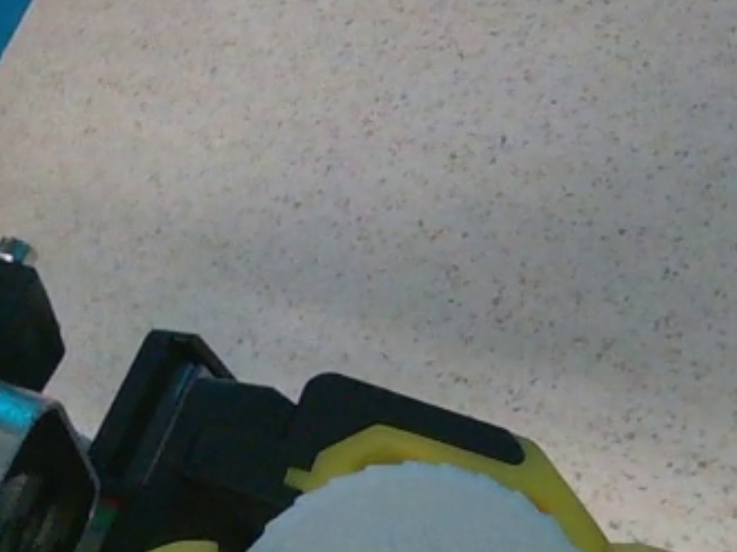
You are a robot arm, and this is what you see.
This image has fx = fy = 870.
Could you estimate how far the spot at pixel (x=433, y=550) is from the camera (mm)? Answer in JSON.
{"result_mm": 85}
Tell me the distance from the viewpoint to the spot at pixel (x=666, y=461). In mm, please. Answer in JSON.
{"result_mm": 333}
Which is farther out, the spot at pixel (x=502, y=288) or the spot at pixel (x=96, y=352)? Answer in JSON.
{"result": "spot at pixel (x=96, y=352)"}
